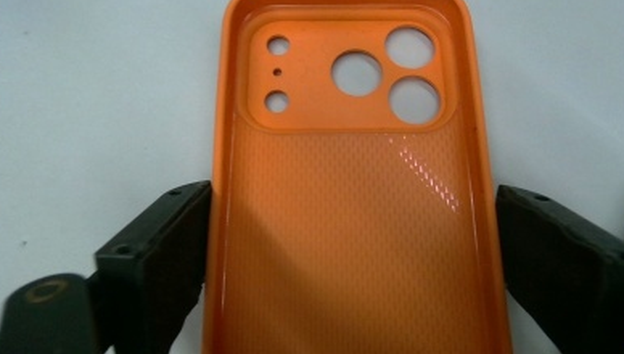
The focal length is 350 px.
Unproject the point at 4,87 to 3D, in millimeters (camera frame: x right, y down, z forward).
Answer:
(-104, -30, 119)

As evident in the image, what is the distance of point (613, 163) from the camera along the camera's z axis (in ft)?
0.353

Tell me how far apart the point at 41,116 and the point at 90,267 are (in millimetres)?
54

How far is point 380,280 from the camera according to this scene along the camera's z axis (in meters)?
0.086

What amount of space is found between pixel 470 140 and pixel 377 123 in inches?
0.98

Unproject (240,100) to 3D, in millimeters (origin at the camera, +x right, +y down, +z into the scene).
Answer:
(-20, -21, 97)

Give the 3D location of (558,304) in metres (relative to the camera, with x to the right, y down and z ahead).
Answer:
(0.048, 0.025, 0.067)

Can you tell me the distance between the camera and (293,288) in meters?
0.087

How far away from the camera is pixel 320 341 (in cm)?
8.4

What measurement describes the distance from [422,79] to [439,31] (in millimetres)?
16

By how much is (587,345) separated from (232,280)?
0.241 ft

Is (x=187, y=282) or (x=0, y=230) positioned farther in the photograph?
(x=0, y=230)

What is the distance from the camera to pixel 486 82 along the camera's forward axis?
0.380ft

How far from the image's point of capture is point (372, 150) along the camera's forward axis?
0.094 meters

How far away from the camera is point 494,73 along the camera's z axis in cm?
11.7

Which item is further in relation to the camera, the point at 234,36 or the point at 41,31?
the point at 41,31

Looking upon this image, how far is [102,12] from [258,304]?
11.8cm

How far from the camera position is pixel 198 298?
0.268ft

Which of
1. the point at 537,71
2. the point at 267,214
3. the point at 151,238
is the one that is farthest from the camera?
the point at 537,71

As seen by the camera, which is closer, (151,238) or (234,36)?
(151,238)

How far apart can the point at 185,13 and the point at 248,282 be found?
0.097 m

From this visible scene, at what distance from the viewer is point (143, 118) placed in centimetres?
11.5

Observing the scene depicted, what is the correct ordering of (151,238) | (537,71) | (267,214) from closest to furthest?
(151,238) → (267,214) → (537,71)
